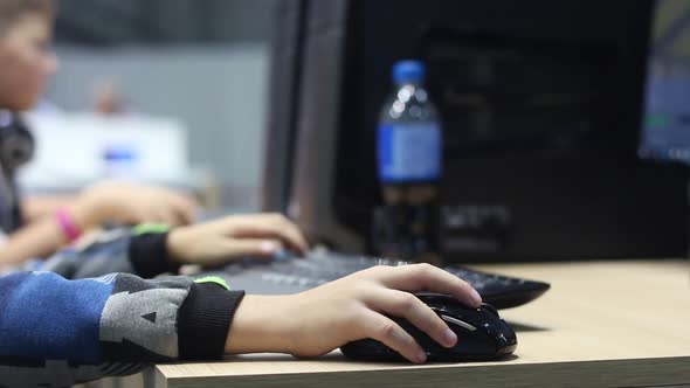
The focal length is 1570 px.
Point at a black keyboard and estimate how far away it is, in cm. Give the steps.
Location: (350, 263)
Endpoints: (226, 268), (549, 286)
Size in pixels = √((549 − 226)² + (286 − 268)²) = 324 px
Physical size ≈ 25.3 cm
Distance from the camera = focal length × physical size ÷ size in pixels = 1570 × 25.3 ÷ 324 = 122.6 cm
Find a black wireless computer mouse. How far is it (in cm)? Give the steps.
Location: (462, 321)
Endpoints: (340, 347), (511, 328)
Size in pixels = √((511 − 340)² + (347 − 328)²) = 172 px
Physical size ≈ 10.4 cm
Distance from the camera = focal length × physical size ÷ size in pixels = 1570 × 10.4 ÷ 172 = 94.9 cm
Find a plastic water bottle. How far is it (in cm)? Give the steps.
Location: (408, 168)
Endpoints: (408, 257), (411, 61)
Size in pixels = √((411 − 408)² + (257 − 61)²) = 196 px
Physical size ≈ 19.2 cm
Distance from the camera = focal length × physical size ÷ size in pixels = 1570 × 19.2 ÷ 196 = 153.8 cm
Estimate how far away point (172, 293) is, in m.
0.982
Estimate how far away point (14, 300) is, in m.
0.975
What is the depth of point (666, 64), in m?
1.576
